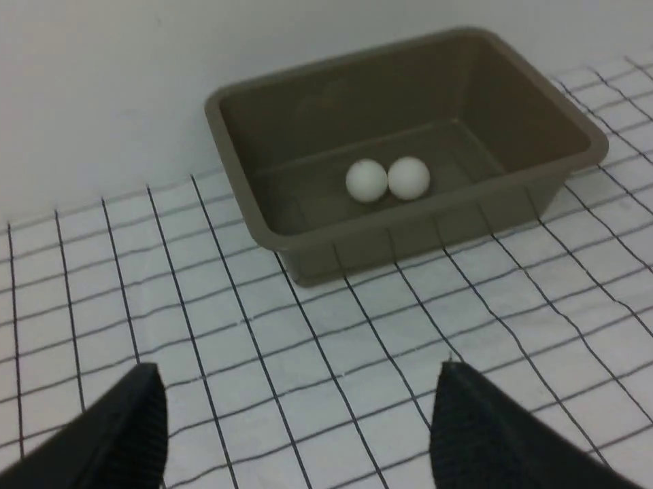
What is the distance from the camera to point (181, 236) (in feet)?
1.836

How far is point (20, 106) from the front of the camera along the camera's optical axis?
544mm

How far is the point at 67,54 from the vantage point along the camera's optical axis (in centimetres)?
52.7

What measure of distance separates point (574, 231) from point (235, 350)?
31.6 centimetres

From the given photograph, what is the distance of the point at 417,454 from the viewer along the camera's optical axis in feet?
1.392

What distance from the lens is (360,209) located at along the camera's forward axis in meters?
0.573

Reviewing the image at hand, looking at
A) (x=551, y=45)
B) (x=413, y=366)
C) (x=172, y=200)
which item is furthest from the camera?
(x=551, y=45)

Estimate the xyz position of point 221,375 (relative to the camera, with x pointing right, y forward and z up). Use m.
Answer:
(-0.081, 0.466, -0.101)

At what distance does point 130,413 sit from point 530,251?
0.498m

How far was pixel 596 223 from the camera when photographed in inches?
22.36

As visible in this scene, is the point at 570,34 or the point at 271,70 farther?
the point at 570,34

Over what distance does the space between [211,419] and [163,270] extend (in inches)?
5.95

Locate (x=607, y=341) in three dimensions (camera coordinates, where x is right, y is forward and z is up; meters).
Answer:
(0.213, 0.483, -0.074)

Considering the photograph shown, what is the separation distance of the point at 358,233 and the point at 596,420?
0.687 feet

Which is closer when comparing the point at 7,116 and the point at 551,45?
the point at 7,116

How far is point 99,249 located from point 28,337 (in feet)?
0.329

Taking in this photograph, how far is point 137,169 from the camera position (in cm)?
63.0

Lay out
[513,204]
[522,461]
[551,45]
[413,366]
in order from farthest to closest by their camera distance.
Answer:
1. [551,45]
2. [513,204]
3. [413,366]
4. [522,461]

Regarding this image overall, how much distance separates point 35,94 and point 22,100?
0.046 ft

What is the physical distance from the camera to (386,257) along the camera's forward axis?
0.523m

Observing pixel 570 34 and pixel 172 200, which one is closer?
pixel 172 200

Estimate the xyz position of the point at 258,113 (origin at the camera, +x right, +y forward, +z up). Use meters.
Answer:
(-0.065, 0.577, 0.124)

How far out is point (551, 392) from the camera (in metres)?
0.454
